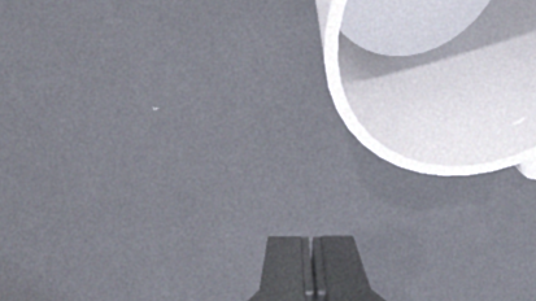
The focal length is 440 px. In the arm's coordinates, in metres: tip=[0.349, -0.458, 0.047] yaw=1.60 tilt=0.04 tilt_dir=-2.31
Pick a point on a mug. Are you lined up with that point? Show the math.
Mug: at (466, 47)
Where the gripper would land: (302, 95)
Gap right in the picture ≈ 0.068 m
Gap up in the picture ≈ 0.032 m
Picture right, in the arm's axes = (cos(yaw), sin(yaw)) = (cos(1.60), sin(1.60)) = (-0.029, 1.000)
Picture up, in the arm's axes = (-sin(yaw), cos(yaw)) = (-1.000, -0.029)
Move = gap right · picture right + gap up · picture up = 0.068 · (-0.029, 1.000) + 0.032 · (-1.000, -0.029) = (-0.034, 0.067) m
New position = tip + move = (0.349, -0.458) + (-0.034, 0.067) = (0.315, -0.391) m
Length of the move = √((-0.034)² + 0.067²) = 0.075 m
Lined up (within 0.02 m)? 0.075 ≥ 0.02, so no
